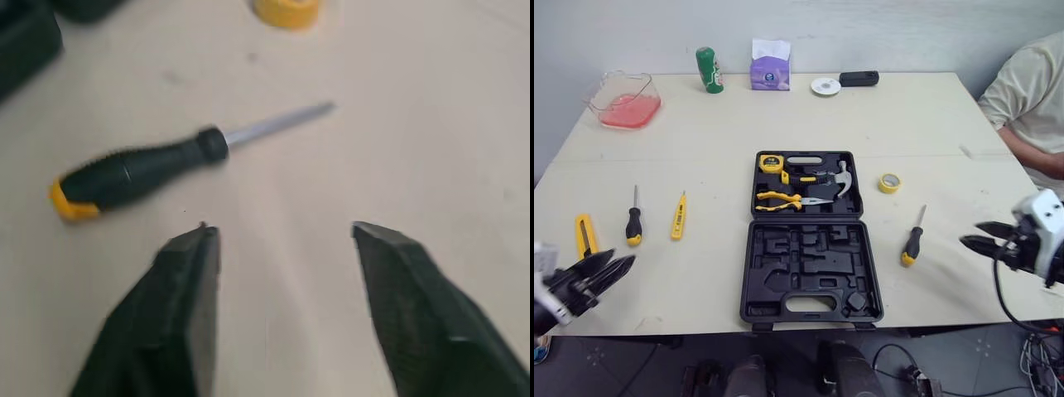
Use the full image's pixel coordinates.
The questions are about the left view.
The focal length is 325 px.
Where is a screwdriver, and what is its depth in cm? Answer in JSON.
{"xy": [156, 169], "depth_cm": 16.9}
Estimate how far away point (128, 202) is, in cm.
16.9
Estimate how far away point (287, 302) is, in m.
0.154
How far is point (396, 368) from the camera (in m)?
0.073
